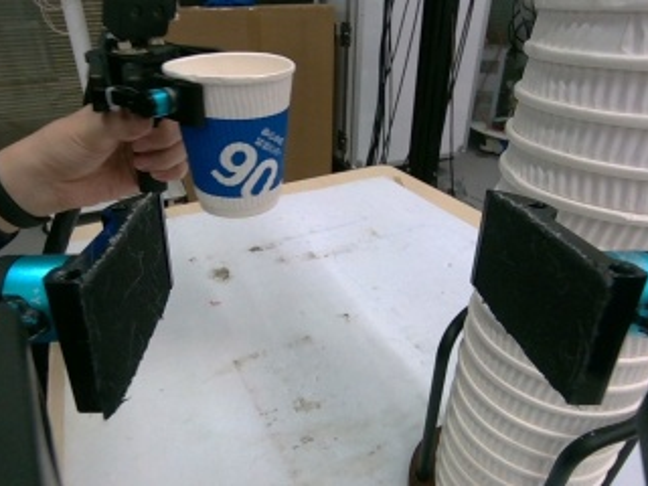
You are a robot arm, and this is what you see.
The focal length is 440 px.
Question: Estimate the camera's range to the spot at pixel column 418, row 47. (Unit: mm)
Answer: ~1652 millimeters

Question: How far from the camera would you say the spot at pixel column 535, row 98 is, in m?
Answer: ~0.153 meters

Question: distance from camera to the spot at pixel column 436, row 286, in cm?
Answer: ~49.1 centimeters

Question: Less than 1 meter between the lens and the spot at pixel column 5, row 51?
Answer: no

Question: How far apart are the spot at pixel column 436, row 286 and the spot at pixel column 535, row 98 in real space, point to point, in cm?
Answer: ~35.5 centimeters

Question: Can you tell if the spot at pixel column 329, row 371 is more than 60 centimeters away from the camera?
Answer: no

